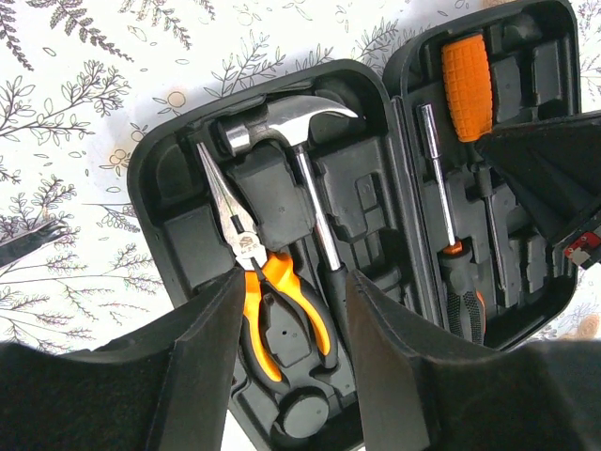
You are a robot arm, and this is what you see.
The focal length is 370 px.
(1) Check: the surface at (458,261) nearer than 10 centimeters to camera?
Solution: no
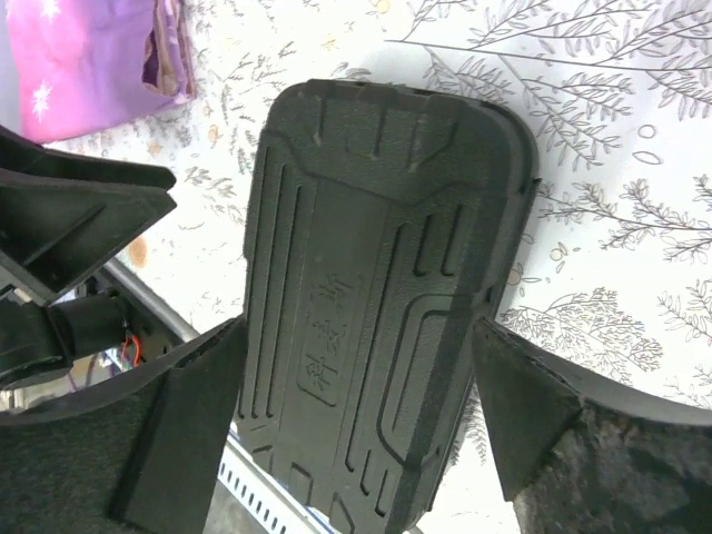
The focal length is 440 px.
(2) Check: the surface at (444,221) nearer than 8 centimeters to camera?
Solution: no
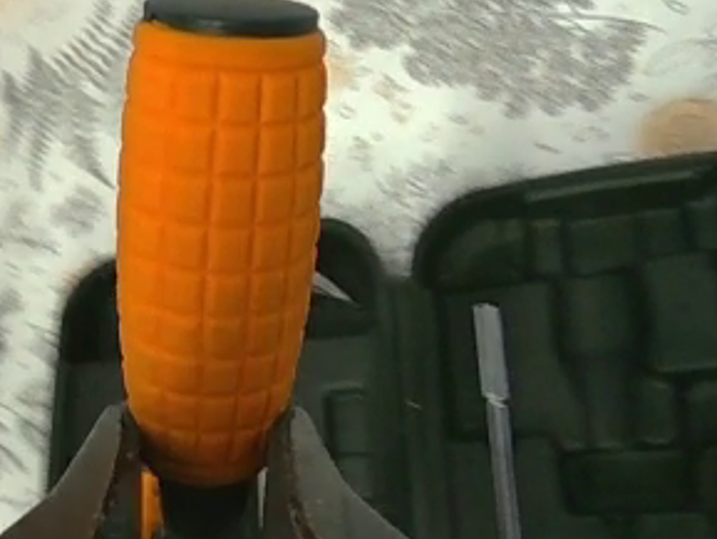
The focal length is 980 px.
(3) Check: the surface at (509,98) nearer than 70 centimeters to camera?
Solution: yes
